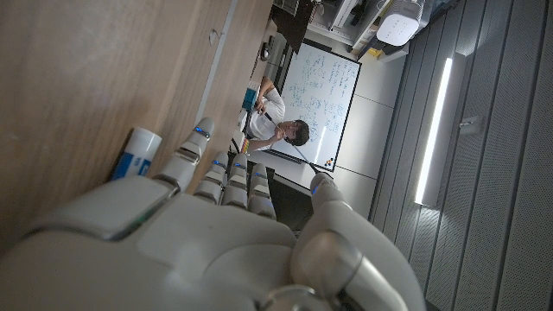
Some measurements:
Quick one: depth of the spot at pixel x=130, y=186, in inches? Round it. That's 3 inches.
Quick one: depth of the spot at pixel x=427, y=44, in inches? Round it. That's 83 inches.
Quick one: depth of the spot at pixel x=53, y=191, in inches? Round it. That's 4 inches.
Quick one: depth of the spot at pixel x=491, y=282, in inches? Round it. That's 42 inches.
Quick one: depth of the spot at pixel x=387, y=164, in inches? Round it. That's 87 inches.
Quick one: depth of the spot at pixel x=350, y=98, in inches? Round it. That's 82 inches.
